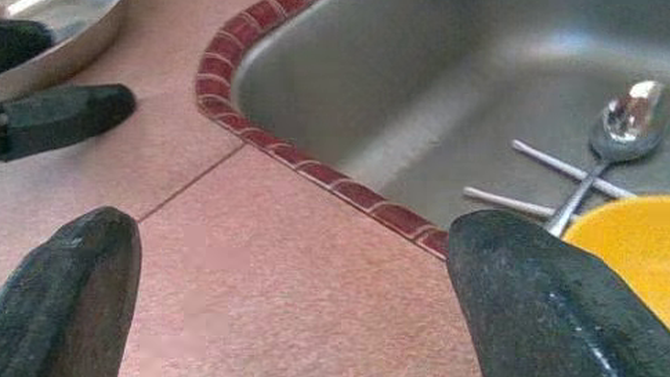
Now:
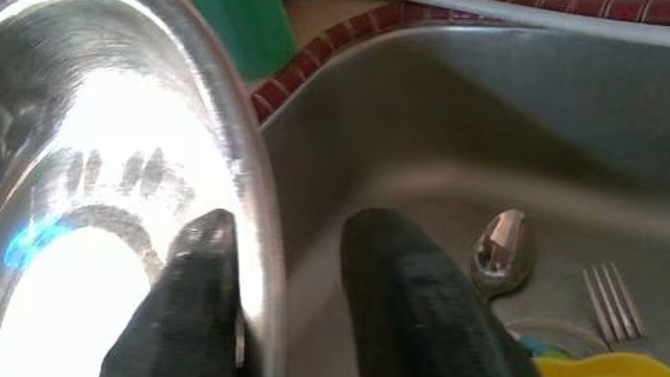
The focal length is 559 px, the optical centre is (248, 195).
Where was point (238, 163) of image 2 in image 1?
moved
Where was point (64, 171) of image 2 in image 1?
out of view
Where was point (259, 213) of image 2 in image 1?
moved
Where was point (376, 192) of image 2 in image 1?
[497, 56]
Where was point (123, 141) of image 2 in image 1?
out of view
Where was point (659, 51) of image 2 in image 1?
out of view
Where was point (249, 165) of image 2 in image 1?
moved
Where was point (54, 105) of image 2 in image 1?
out of view
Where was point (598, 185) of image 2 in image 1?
out of view
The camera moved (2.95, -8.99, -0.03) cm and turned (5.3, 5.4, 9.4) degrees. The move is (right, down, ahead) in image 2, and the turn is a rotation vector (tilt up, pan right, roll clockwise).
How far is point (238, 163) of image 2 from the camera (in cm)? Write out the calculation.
In image 1: it moved, so can't triangulate
Depth by eye ≈ 8.5 cm
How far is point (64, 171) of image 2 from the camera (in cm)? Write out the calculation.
In image 1: out of view, so can't triangulate
Depth by eye ≈ 17.6 cm
